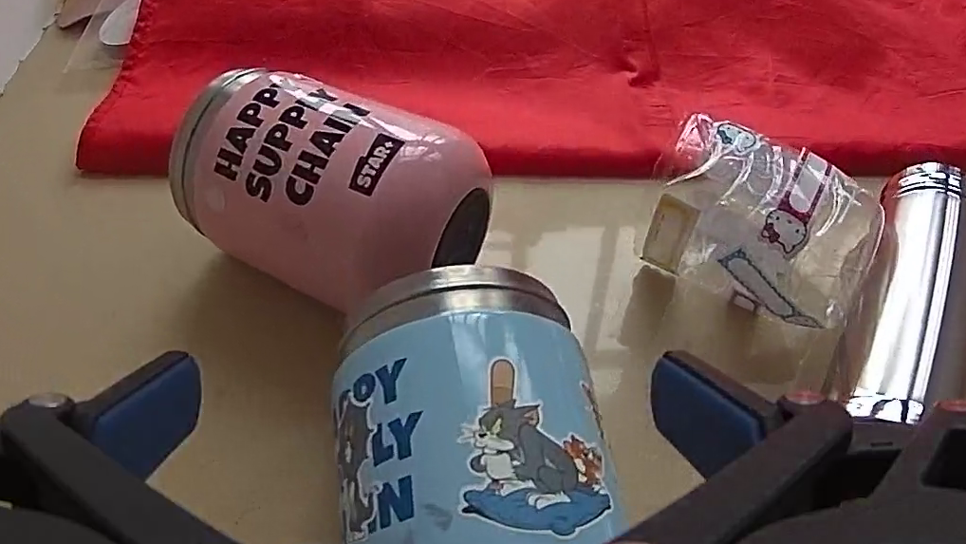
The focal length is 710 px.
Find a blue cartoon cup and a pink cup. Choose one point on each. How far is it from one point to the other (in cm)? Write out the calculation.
Blue cartoon cup: at (480, 423), depth ≈ 16.6 cm
Pink cup: at (328, 186), depth ≈ 23.6 cm
Offset across the image ≈ 7.4 cm
Depth offset = 23.6 − 16.6 = 7.0 cm
Total distance = √(offset across the image² + depth offset²) = √(7.4² + 7.0²) = 10.2 cm
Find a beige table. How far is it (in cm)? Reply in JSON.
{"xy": [53, 309], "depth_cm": 29.4}
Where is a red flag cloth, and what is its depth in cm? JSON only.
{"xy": [575, 6], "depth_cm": 40.0}
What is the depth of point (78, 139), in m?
0.38
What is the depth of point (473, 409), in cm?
17.0
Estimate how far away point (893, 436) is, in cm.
7.9
